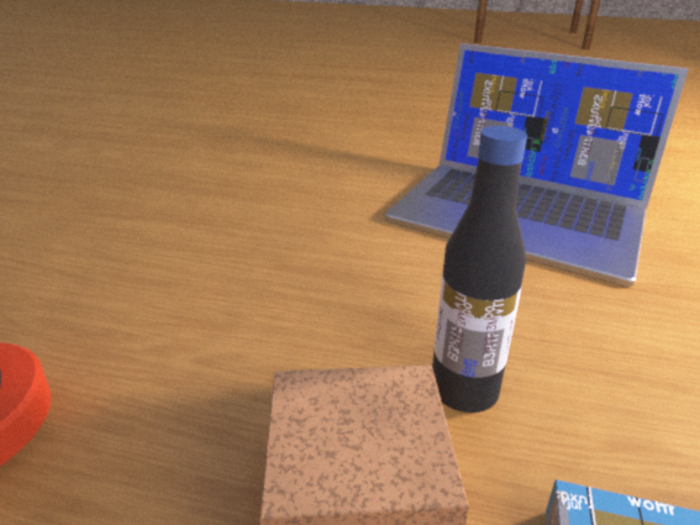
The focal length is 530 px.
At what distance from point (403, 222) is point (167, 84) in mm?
910

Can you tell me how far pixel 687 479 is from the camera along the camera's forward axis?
39.6 centimetres

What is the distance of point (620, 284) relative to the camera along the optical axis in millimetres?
599

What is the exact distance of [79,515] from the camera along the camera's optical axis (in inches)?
14.70

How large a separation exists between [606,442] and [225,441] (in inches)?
11.70

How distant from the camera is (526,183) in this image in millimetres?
807

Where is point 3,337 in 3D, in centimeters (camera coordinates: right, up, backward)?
(-33.1, -7.1, -52.2)

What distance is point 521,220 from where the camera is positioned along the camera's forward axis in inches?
27.76

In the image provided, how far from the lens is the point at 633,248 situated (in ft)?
2.118

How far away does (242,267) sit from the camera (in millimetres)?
626

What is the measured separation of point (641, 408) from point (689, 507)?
3.46 inches

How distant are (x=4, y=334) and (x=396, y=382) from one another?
0.394m

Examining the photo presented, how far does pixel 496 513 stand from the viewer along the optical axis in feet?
1.229

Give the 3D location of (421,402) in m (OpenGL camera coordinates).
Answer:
(0.049, -0.094, -0.367)
